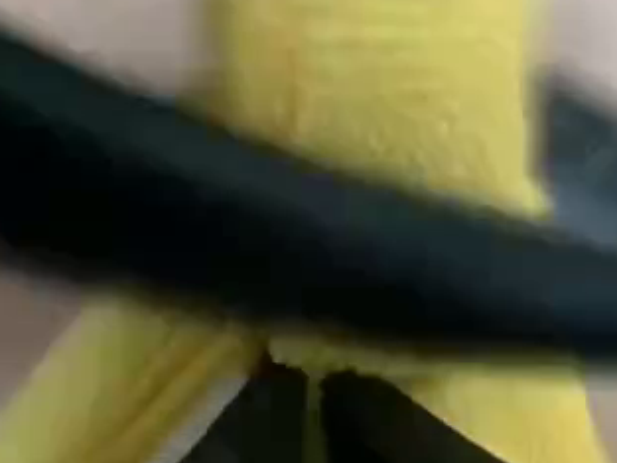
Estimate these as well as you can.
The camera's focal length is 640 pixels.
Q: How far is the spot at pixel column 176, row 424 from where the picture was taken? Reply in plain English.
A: 9.7 cm, roughly.
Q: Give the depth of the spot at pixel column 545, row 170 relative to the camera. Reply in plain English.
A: Depth: 11.3 cm.
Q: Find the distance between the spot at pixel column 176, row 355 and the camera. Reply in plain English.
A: It's 9.8 cm away.
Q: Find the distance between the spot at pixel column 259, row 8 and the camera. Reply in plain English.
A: Approximately 10.5 cm.
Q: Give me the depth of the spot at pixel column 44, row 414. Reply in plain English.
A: Maybe 9.4 cm.
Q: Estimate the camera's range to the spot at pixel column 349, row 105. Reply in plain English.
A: Close to 10.4 cm.
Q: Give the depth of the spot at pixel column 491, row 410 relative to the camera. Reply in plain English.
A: Close to 9.8 cm.
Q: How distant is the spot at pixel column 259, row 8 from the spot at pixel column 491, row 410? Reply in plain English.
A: Approximately 7.3 cm.
